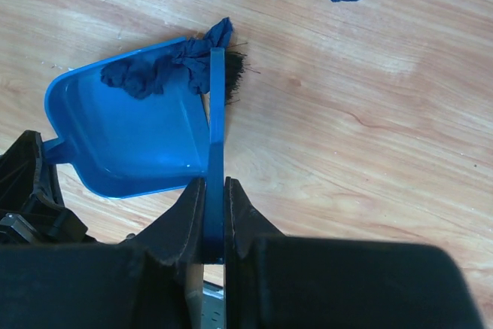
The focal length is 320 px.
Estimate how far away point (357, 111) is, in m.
0.230
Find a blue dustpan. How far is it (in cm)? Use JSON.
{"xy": [133, 142], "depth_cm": 27.4}
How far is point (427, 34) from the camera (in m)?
0.195
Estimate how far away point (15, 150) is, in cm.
23.8
